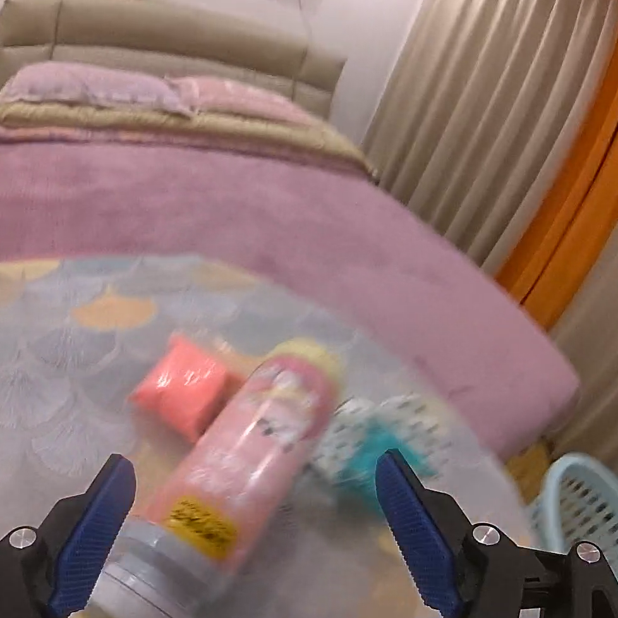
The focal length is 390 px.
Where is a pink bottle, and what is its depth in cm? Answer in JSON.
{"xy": [177, 553], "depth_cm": 12.3}
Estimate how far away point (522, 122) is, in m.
1.36
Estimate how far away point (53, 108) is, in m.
0.99
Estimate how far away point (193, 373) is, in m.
0.21
